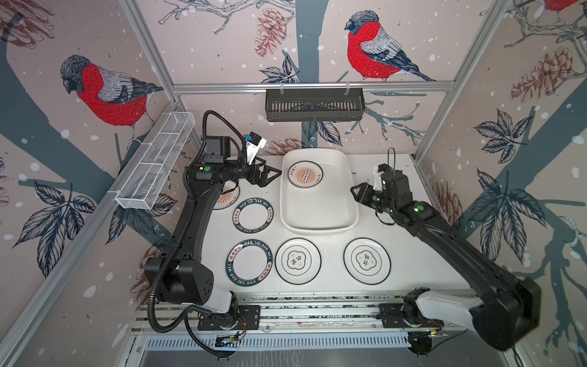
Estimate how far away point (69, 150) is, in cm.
57.5
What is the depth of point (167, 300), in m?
0.449
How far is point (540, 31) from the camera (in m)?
0.605
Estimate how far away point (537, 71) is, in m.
0.609
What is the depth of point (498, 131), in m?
0.732
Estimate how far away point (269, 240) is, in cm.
92.4
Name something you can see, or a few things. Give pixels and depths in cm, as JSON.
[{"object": "horizontal aluminium frame bar", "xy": [180, 88], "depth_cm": 93.5}, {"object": "black hanging wire basket", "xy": [282, 105], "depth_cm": 95.6}]
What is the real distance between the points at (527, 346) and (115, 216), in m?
1.348
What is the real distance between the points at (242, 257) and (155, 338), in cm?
35.4
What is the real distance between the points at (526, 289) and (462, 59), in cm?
84.9
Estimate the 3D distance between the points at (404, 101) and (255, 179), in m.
0.795
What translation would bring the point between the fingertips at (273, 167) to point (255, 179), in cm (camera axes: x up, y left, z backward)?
-4.0, 4.1, 8.9
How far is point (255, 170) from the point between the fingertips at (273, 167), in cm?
11.1
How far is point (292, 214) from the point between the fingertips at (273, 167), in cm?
32.1
